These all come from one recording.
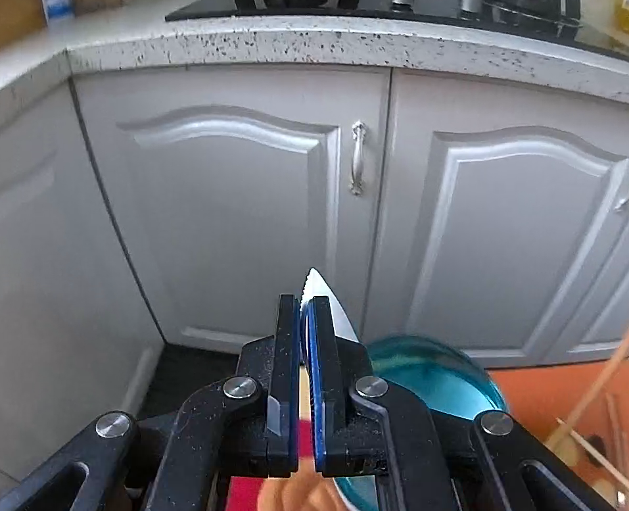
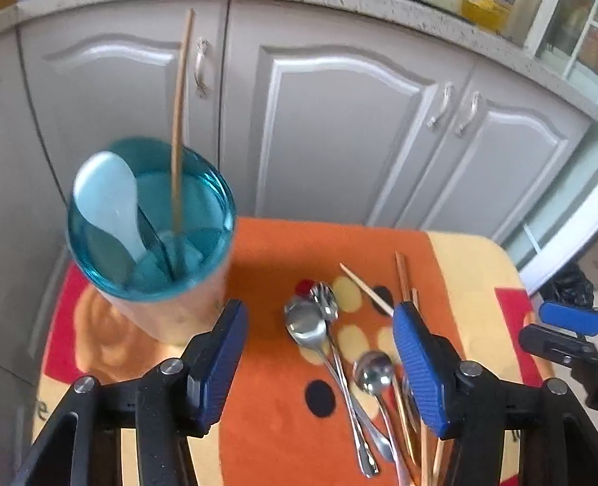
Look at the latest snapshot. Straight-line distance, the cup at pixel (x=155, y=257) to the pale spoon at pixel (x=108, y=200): 5.8 centimetres.
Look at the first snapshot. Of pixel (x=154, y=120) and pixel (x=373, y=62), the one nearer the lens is pixel (x=373, y=62).
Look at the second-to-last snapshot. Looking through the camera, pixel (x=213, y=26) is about 42.1 centimetres away.
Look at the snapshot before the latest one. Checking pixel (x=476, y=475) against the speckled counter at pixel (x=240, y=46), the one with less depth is pixel (x=476, y=475).
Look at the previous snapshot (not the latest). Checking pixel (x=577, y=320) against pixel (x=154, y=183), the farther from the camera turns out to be pixel (x=577, y=320).
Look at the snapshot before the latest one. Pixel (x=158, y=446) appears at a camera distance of 7.2 centimetres.
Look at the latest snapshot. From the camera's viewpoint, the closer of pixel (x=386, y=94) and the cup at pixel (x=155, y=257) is the cup at pixel (x=155, y=257).
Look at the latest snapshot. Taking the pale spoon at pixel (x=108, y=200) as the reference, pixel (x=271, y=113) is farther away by 34.6 centimetres.
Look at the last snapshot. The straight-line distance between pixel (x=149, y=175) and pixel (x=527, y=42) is 122.4 centimetres.
